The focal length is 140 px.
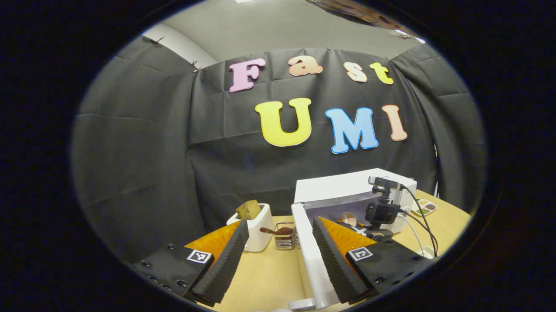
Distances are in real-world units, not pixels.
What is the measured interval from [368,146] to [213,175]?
99.1 cm

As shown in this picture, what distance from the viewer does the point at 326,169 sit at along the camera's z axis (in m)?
0.772

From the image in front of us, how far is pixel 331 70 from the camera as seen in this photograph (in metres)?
0.816

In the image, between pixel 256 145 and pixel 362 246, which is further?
pixel 256 145

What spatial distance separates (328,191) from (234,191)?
56.7cm

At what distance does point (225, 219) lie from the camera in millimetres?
797

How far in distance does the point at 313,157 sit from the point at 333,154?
0.124 m

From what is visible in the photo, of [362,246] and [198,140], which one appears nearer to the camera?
[362,246]

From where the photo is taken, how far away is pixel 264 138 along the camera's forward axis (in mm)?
796

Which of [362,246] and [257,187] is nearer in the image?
[362,246]

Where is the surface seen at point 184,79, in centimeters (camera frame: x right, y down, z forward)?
(-74.0, -69.3, 76.1)

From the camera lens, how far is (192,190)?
740 mm

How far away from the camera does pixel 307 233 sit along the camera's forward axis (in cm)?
22.7

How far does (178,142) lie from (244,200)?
22.95 inches

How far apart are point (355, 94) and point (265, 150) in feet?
2.542

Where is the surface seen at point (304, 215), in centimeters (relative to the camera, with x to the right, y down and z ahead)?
(6.5, 16.5, 30.7)

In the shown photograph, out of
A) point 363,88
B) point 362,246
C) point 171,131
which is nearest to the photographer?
point 362,246

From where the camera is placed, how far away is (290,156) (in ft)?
2.576

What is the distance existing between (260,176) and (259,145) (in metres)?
0.199

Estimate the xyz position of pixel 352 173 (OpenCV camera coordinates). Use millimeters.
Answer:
(360, 95, 599)

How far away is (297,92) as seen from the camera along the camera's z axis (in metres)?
0.832

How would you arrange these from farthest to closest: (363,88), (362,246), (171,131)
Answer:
(363,88), (171,131), (362,246)

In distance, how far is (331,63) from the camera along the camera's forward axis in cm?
82.3
